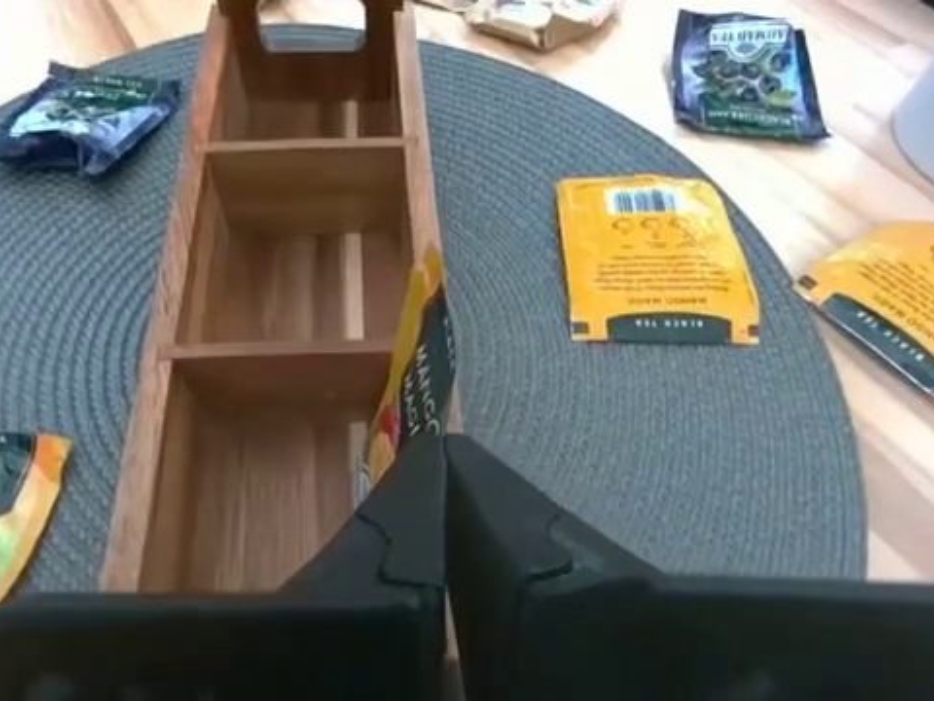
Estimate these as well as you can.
[request] To grab the yellow mango tea sachet located at (911, 289), should the gripper move toward the left or right side of the image?
[reply] right
[request] Would the test x < width / 2 evaluate to true for the wooden tray located at (304, 207)?
[reply] yes
[request] If a crop mistakenly cut the part of the wooden tray located at (304, 207) out of the photo, which half was removed, left or right?
[reply] left
